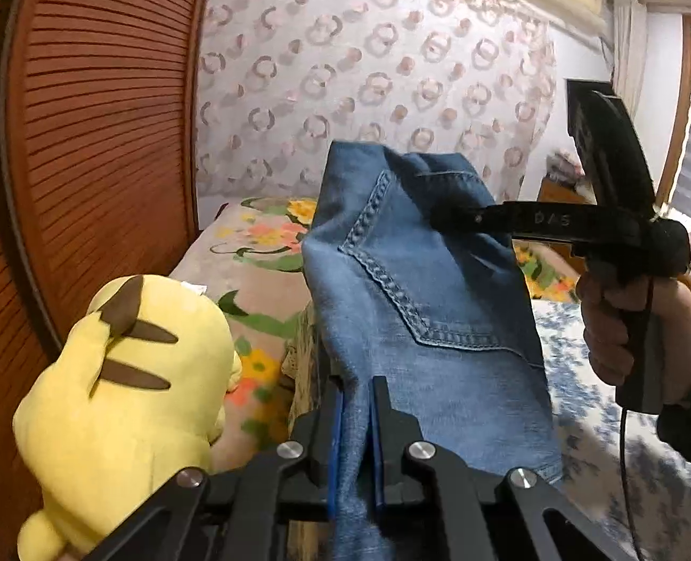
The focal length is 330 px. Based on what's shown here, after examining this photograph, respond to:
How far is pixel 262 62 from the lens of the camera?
1.55 metres

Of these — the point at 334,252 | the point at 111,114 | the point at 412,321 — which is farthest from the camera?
the point at 111,114

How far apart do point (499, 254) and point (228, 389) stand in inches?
17.50

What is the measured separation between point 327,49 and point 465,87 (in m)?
0.86

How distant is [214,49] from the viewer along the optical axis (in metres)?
1.46

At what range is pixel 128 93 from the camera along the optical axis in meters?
0.52

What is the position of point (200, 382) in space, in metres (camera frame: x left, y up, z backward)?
(0.188, -0.128, -0.378)

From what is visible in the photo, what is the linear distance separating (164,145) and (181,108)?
0.512 ft

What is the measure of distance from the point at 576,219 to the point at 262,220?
1.07 meters

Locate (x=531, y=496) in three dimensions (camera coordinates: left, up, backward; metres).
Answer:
(-0.044, -0.051, -0.056)

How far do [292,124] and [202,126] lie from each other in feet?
1.83

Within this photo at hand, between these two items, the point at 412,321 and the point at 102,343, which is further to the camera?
the point at 102,343

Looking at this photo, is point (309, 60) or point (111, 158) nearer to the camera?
point (111, 158)

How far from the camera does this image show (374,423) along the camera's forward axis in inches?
3.43

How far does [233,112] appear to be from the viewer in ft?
5.56

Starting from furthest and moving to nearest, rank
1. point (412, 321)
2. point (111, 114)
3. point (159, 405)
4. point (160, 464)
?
point (111, 114) → point (159, 405) → point (160, 464) → point (412, 321)

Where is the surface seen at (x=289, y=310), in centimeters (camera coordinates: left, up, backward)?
(12.0, -6.3, -69.7)

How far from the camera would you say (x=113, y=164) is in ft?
1.76

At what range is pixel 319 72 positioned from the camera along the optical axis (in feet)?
5.30

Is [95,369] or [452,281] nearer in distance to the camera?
[452,281]

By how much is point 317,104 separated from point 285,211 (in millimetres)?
928

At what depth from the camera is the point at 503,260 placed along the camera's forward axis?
19.7 cm

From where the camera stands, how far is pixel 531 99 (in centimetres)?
166.4
